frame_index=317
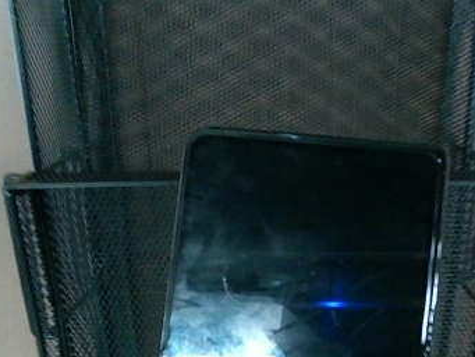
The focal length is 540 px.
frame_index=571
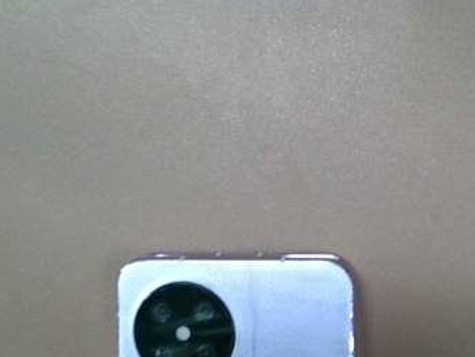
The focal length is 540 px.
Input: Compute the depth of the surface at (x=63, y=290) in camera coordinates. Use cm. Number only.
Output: 19.7
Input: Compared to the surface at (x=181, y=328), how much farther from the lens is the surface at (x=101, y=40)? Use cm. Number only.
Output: 3.1
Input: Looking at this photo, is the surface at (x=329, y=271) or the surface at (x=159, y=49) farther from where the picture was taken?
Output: surface at (x=159, y=49)
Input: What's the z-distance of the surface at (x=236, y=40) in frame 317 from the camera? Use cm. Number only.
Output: 38.5
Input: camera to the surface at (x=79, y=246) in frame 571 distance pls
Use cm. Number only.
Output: 19.6
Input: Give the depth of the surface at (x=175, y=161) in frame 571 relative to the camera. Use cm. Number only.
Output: 19.0
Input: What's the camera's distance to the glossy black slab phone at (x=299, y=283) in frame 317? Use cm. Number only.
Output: 14.3
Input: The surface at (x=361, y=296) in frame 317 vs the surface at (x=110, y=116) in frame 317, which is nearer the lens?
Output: surface at (x=361, y=296) in frame 317
